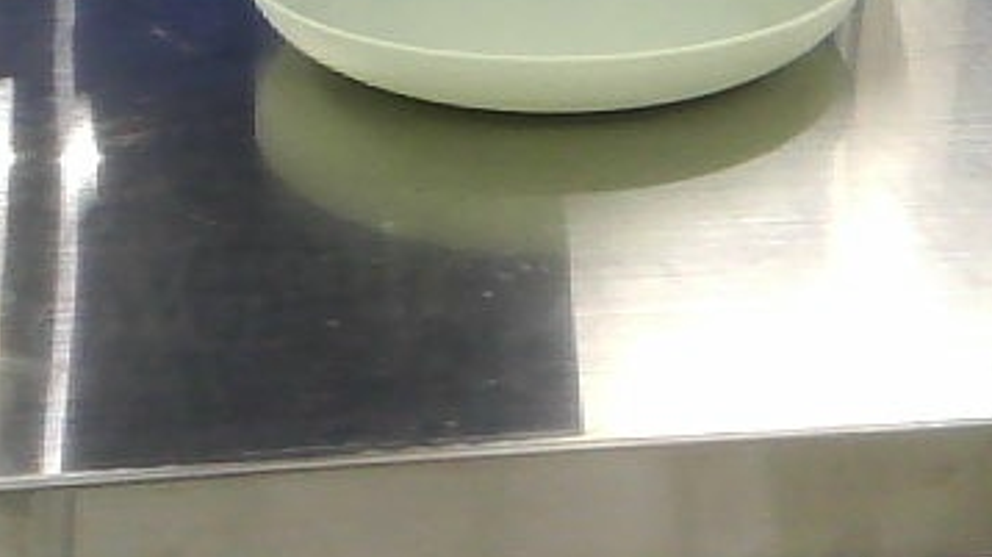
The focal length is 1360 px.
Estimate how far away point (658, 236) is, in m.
0.416
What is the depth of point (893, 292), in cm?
33.7
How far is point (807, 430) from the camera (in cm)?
29.2
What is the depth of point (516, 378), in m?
0.307
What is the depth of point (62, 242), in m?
0.366
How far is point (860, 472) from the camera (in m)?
0.297
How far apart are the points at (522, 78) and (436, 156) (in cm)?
4.7
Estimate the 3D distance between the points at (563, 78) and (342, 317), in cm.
10.3
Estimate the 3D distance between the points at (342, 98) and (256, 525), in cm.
18.9
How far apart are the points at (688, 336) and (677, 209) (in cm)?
10.0
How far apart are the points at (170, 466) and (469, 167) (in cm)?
16.0
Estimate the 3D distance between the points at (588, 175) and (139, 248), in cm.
13.5
